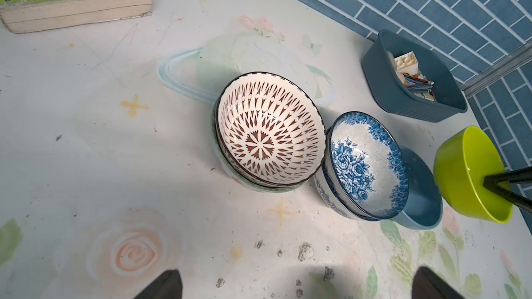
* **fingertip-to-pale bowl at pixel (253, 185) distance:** 121 millimeters
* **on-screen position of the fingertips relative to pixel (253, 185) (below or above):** below
